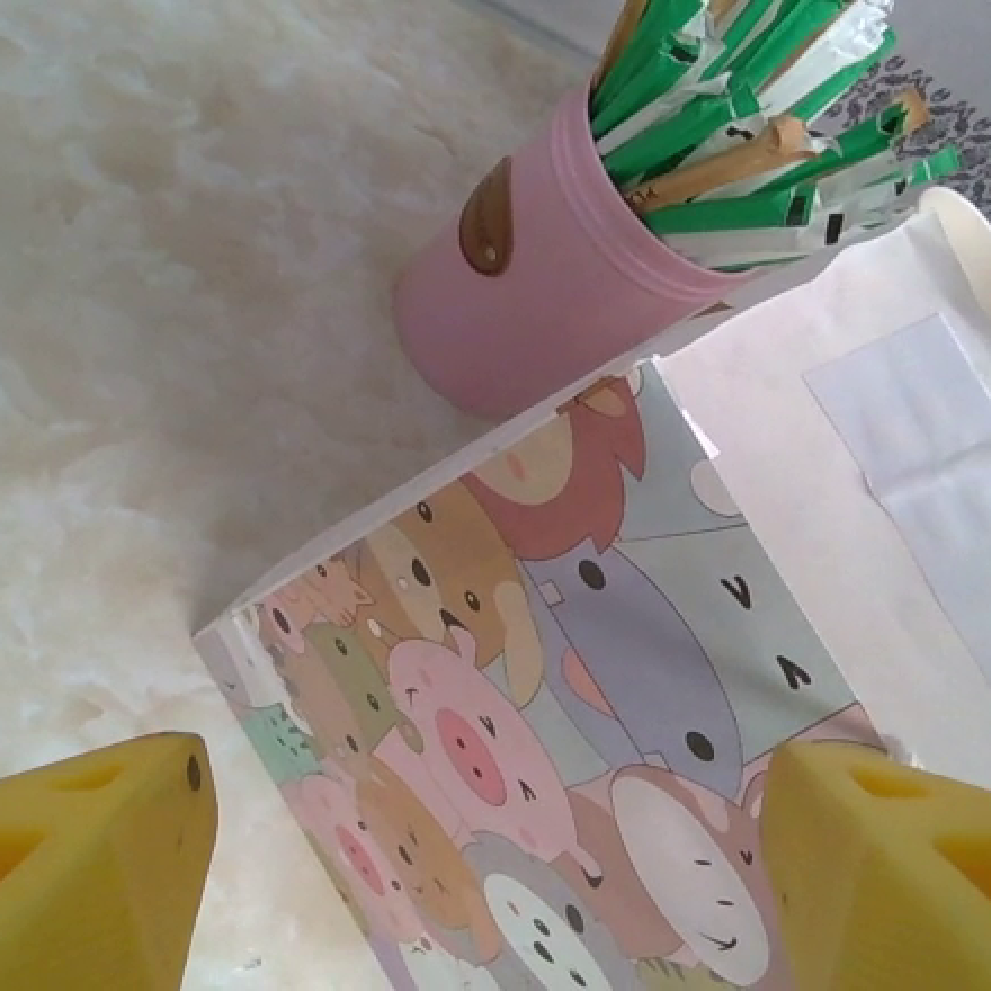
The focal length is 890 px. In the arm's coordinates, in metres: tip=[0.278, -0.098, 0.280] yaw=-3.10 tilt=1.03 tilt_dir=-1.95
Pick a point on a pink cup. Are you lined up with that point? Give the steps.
Pink cup: at (546, 282)
Spot straight below the gripper: (40, 836)
Offset right in the picture ≈ 0.133 m
Offset up in the picture ≈ 0.215 m
Picture right, in the arm's axes = (cos(yaw), sin(yaw)) = (cos(-3.10), sin(-3.10)) = (-0.999, -0.042)
Picture up, in the arm's axes = (-sin(yaw), cos(yaw)) = (0.042, -0.999)
Move = offset right × picture right + offset up × picture up = 0.133 × (-0.999, -0.042) + 0.215 × (0.042, -0.999) = (-0.124, -0.220) m
New position = tip + move = (0.278, -0.098) + (-0.124, -0.220) = (0.154, -0.318) m
Length of the move = √((-0.124)² + (-0.220)²) = 0.253 m
Lined up (within 0.02 m)? 0.253 ≥ 0.02, so no
